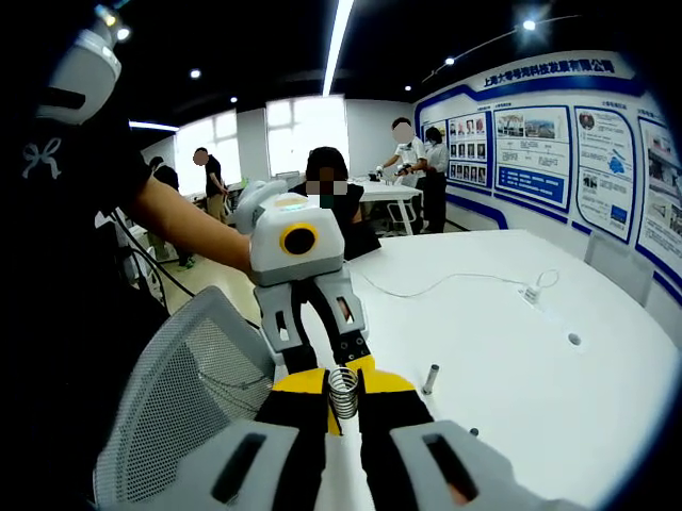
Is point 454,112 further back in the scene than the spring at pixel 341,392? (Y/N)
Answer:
Y
